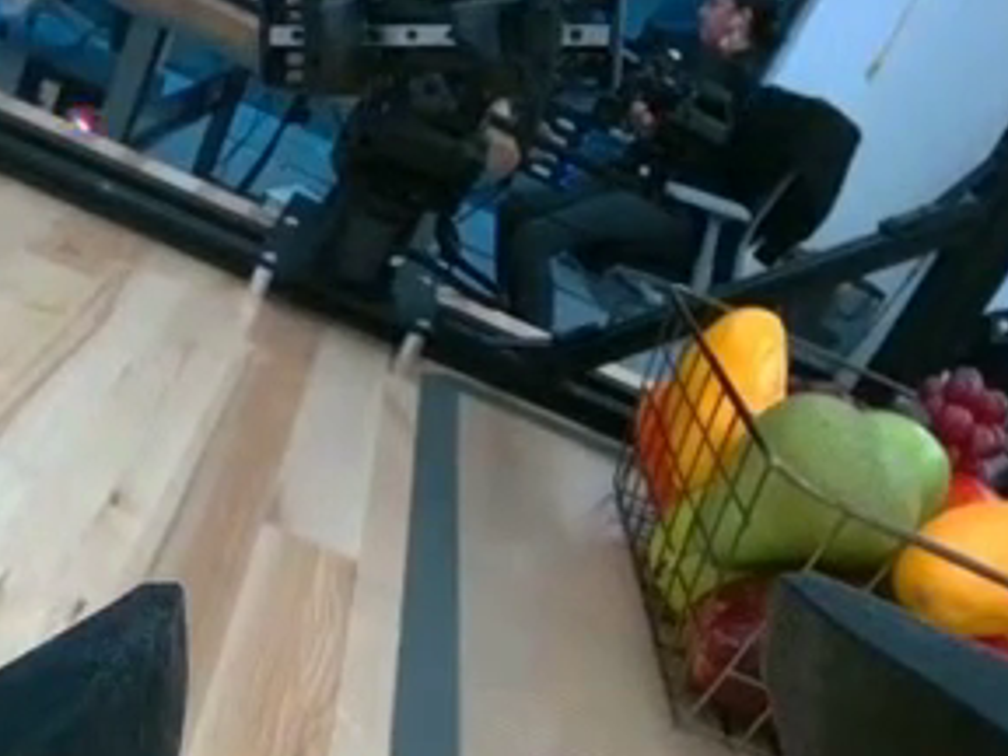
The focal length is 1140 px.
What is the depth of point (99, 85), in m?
2.674
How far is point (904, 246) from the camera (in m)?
0.713
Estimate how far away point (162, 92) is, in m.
2.822
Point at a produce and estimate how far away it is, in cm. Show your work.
Position in the image: (862, 453)
Endpoints: (714, 484), (945, 477)
Size in pixels = √((945 - 714)² + (484 - 477)²) = 231 px
Actual size ≈ 10.9 cm
Distance from the camera = focal length × actual size / size in pixels = 1140 × 10.9 / 231 = 53.8 cm
